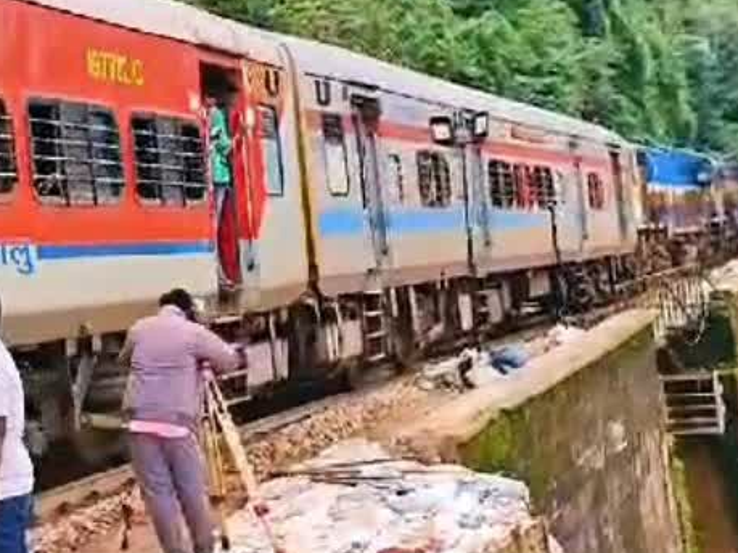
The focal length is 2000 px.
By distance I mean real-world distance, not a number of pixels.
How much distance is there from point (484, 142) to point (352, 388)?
519 cm

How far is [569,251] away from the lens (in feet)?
94.2

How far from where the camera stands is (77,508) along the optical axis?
1148 centimetres

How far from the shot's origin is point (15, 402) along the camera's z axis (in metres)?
6.67

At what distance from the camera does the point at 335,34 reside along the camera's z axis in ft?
101

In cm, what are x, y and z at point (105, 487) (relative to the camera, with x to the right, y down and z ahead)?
(-158, 127, 1196)

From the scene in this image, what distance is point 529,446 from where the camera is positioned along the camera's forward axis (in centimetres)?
1399

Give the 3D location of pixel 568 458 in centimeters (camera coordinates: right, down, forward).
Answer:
(152, 140, 1558)

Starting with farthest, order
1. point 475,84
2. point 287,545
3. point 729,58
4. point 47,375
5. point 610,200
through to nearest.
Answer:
1. point 729,58
2. point 475,84
3. point 610,200
4. point 47,375
5. point 287,545

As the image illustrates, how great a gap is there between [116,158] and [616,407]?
752 centimetres

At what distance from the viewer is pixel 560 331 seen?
2230 centimetres

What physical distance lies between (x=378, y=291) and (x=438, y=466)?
6.42 metres

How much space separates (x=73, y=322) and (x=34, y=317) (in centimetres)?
62

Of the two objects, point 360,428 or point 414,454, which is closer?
point 414,454

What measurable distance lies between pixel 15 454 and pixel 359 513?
401 centimetres

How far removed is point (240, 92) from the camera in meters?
14.9

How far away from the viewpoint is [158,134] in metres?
13.1

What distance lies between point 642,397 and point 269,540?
445 inches

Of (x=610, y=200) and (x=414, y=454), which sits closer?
(x=414, y=454)

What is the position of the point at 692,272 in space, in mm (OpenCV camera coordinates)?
(5545, -78, 35147)

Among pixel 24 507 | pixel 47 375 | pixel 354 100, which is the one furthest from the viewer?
pixel 354 100

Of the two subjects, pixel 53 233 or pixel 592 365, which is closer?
pixel 53 233

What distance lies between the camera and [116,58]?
12.6 metres
